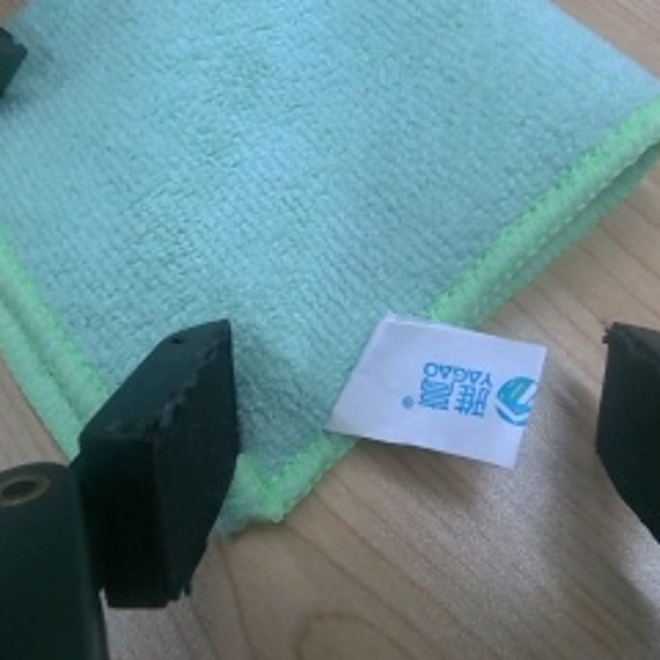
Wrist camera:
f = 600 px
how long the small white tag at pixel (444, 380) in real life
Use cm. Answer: 2.6cm
